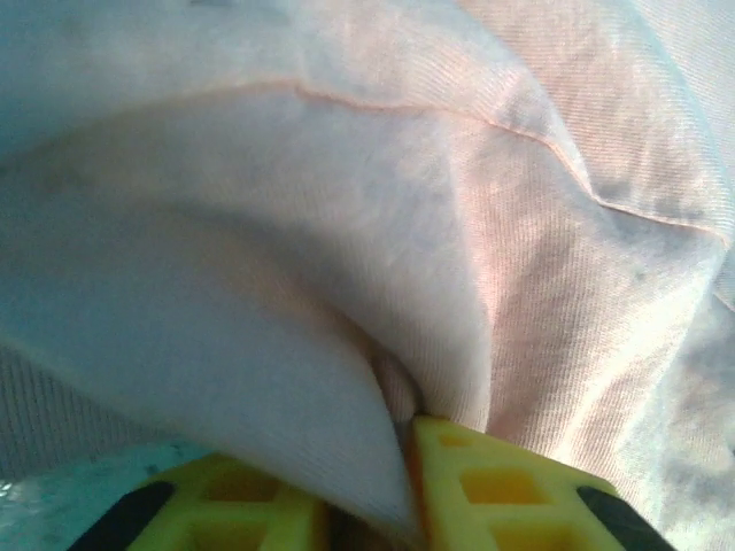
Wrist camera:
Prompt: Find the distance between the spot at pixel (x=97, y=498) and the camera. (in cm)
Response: 7.6

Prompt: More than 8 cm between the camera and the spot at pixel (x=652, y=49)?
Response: yep

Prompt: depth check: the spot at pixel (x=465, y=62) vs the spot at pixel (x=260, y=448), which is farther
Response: spot at pixel (x=465, y=62)

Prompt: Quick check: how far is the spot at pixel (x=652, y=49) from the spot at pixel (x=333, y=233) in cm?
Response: 9.3

